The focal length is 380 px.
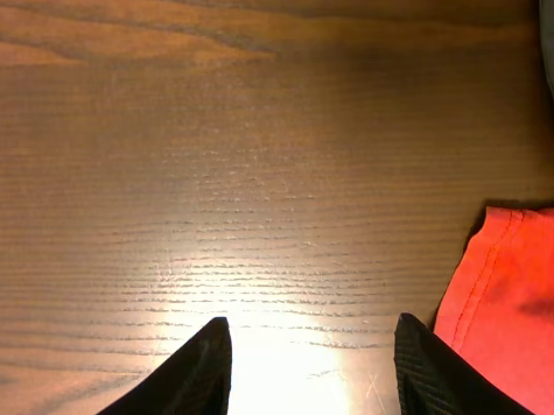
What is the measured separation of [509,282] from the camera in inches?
7.92

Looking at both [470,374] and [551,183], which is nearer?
[470,374]

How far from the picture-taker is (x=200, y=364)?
74 mm

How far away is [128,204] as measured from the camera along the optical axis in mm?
219

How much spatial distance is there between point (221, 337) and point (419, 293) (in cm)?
16.0

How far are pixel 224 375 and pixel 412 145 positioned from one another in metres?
0.160

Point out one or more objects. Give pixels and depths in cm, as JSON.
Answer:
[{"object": "red garment", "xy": [524, 303], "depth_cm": 20.0}]

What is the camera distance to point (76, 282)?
227mm

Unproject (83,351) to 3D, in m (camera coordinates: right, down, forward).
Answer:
(-0.113, 0.085, 0.233)

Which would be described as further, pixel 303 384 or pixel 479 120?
pixel 303 384

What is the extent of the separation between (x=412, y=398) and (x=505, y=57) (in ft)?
0.636

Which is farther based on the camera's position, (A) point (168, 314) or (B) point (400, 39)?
(A) point (168, 314)

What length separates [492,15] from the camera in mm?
191

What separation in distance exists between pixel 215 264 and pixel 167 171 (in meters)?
0.058

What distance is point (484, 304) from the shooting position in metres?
0.204

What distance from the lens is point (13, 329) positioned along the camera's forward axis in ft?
0.767

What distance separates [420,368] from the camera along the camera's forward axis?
0.227 ft

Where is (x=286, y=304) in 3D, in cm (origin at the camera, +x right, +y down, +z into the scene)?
(0.6, 5.7, 22.0)
